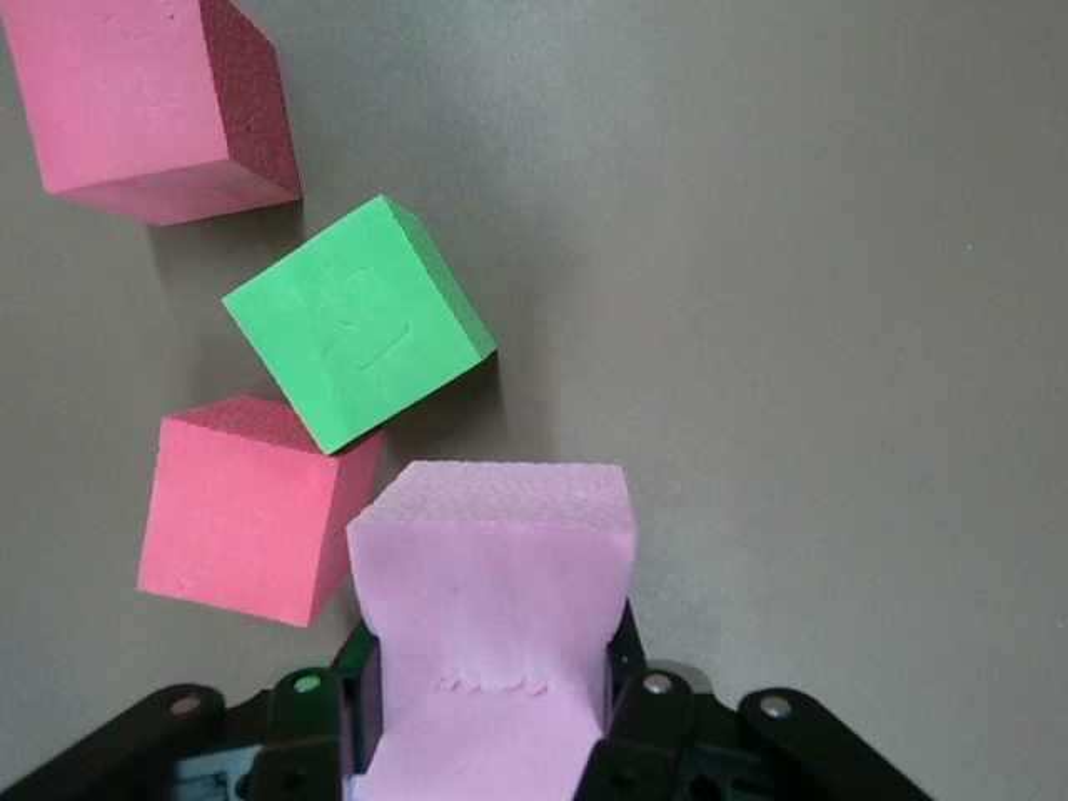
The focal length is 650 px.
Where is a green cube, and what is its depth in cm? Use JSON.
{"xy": [356, 321], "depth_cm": 20.3}
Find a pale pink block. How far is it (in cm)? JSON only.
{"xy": [494, 576], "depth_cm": 13.2}
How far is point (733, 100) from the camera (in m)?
0.251
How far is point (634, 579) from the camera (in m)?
0.279
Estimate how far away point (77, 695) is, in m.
0.288
